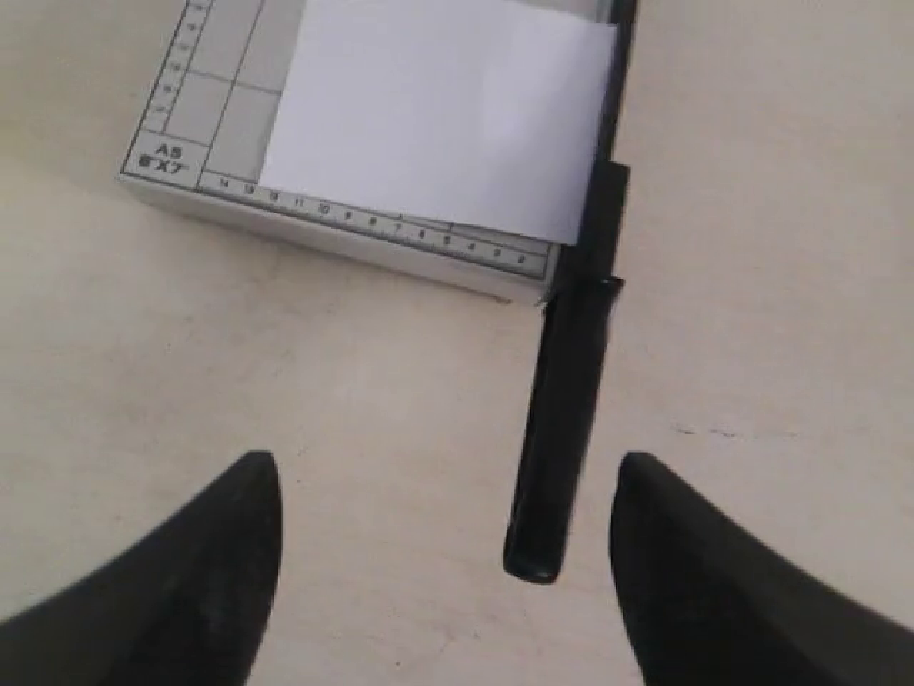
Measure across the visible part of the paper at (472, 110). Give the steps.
Actual span ≈ 13.0 cm
Edges: (289, 77), (596, 133)
Span in pixels = √((596 - 289)² + (133 - 77)²) = 312 px
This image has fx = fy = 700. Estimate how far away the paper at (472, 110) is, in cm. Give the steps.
Distance from the camera = focal length × actual span / span in pixels = 700 × 13.0 / 312 = 29.2 cm
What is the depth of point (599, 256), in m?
0.247
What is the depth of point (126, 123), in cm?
32.9
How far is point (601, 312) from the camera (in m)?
0.239
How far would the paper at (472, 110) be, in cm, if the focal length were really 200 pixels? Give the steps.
Distance from the camera = focal length × actual span / span in pixels = 200 × 13.0 / 312 = 8.3 cm
